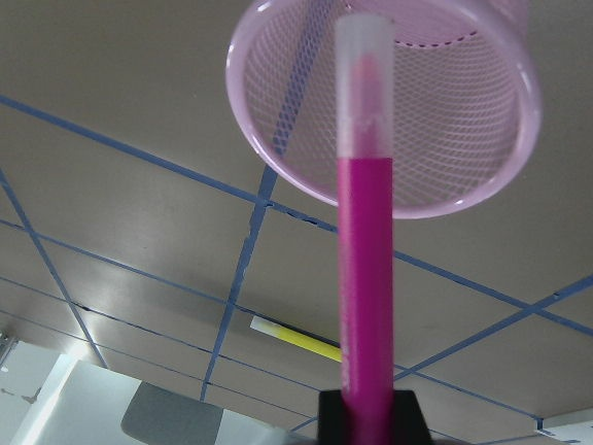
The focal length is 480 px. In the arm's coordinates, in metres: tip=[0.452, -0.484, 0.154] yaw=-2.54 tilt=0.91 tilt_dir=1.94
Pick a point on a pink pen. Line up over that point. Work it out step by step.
Pink pen: at (364, 35)
Where the gripper would land: (441, 110)
Gap right in the image ≈ -0.022 m
Gap up in the image ≈ 0.097 m
Image right, in the arm's axes = (cos(yaw), sin(yaw)) = (cos(-2.54), sin(-2.54)) = (-0.824, -0.566)
Image up, in the arm's axes = (-sin(yaw), cos(yaw)) = (0.566, -0.824)
Move = gap right × image right + gap up × image up = -0.022 × (-0.824, -0.566) + 0.097 × (0.566, -0.824) = (0.073, -0.067) m
Goal = tip + move = (0.452, -0.484) + (0.073, -0.067) = (0.525, -0.551) m
Distance to move = √(0.073² + (-0.067)²) = 0.099 m
Lined up to begin with (within 0.02 m)? 0.099 ≥ 0.02, so no
